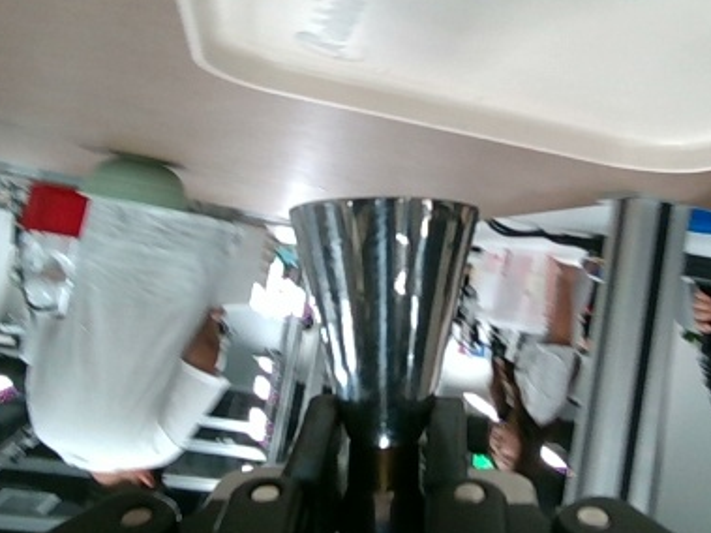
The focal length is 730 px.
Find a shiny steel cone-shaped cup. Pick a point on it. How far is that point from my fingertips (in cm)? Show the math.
Where the fingertips would meet: at (384, 466), depth ≈ 16.4 cm
Shiny steel cone-shaped cup: at (383, 258), depth ≈ 13.7 cm
Ahead = object depth − fingertip depth = 13.7 − 16.4 = -2.7 cm
Right of the fingertips ≈ 0.2 cm
Down from the fingertips ≈ -5.0 cm
Straight-line distance = √(ahead² + right² + down²) = √((-2.7)² + 0.2² + (-5.0)²) = 5.7 cm
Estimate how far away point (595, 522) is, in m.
0.108
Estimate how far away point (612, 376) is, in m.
0.455
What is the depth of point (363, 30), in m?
0.250
